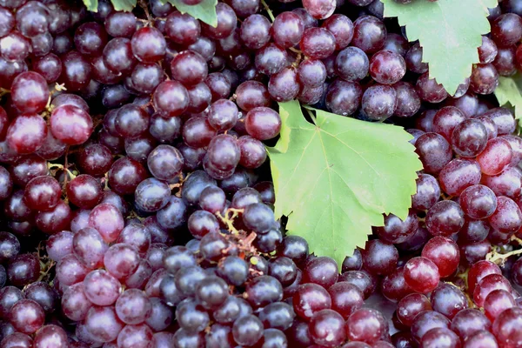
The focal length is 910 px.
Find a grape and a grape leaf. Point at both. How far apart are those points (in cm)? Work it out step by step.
Grape: at (458, 176), depth: about 46.0 cm
Grape leaf: at (339, 177), depth: about 47.3 cm
Offset in the image plane: about 5.9 cm
Depth offset = 47.3 - 46.0 = 1.3 cm
Straight-line distance = sqrt(offset in the image plane^2 + depth offset^2) = sqrt(5.9^2 + 1.3^2) = 6.0 cm
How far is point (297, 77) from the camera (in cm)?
45.8
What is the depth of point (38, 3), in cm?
41.4
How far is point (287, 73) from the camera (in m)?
0.455
